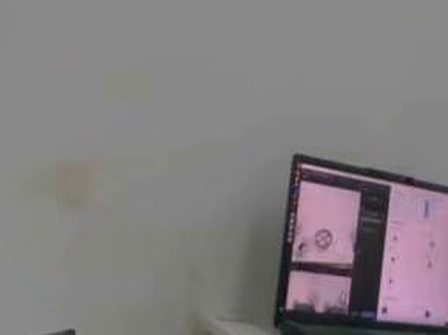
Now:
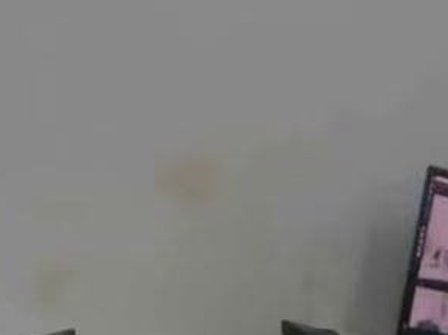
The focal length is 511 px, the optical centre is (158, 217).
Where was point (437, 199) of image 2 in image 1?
[304, 186]
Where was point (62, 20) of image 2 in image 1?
out of view
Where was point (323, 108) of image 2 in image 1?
[193, 105]
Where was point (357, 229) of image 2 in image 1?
[236, 219]
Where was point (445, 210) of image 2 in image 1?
[312, 196]
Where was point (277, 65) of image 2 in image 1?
[144, 65]
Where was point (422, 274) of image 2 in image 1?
[295, 258]
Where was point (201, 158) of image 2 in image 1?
[75, 162]
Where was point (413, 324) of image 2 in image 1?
[289, 307]
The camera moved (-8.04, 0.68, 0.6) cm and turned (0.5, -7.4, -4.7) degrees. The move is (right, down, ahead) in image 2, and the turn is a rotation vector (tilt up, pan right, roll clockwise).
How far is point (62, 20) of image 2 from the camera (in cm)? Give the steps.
Same point in image 1: out of view, so can't triangulate
Depth by eye ≈ 69.2 cm
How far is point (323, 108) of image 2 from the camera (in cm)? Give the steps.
Same point in image 1: (193, 105)
Lens distortion: small
With the camera's turn undone = (193, 105) rotated by (-0.5, 7.4, 4.7) degrees = (269, 114)
Disparity in x = 269 - 323 = -54 px
Pixels from centre = 269 - 158 = 111 px
Depth = (focal length · move right - pixels from centre · move ahead) / disparity = (511 · (-8.04) - 111 · 0.6) / (-54) = (-4108.44 - 66.6) / (-54) = -4175.04 / (-54) = 77.3 cm
